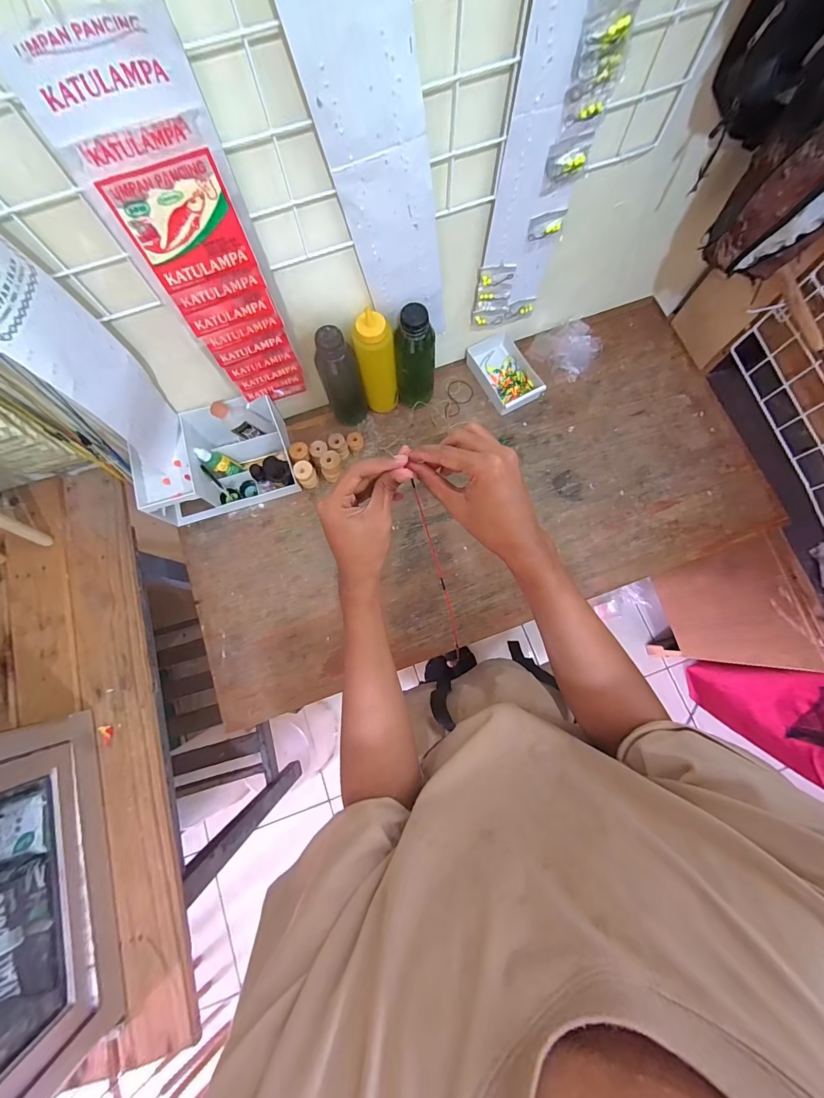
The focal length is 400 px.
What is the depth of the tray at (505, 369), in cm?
73.2
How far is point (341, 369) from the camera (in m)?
0.612
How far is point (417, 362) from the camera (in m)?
0.614
